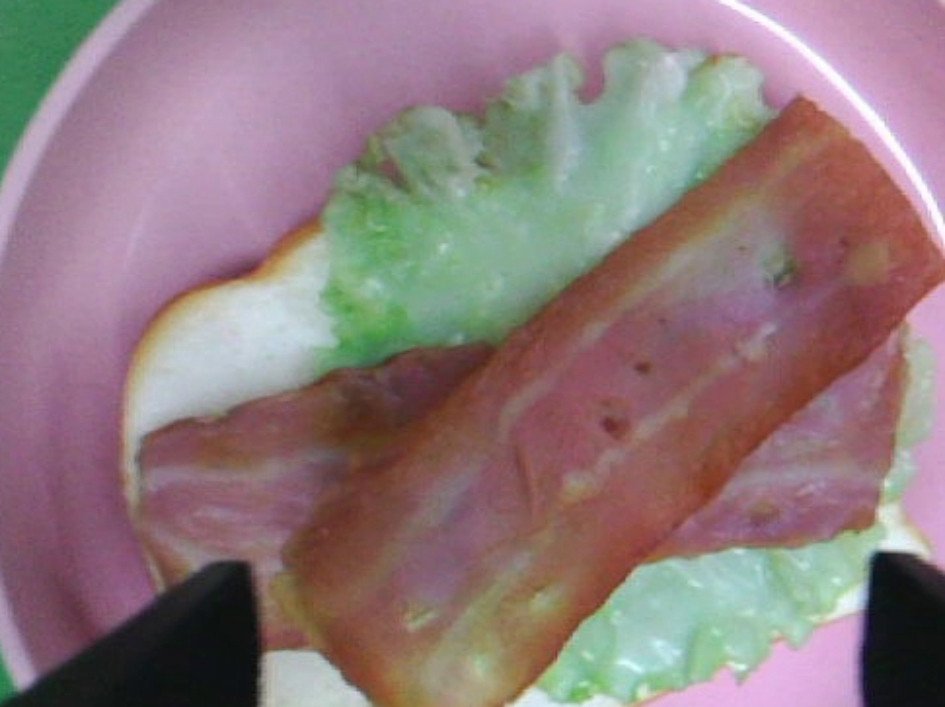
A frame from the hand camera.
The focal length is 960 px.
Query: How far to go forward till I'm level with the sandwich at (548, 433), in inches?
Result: 1.3
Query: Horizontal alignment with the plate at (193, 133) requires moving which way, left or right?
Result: left
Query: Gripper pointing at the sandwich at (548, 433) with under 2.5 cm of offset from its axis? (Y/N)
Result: Y
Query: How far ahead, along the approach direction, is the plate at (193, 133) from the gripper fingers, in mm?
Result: 73
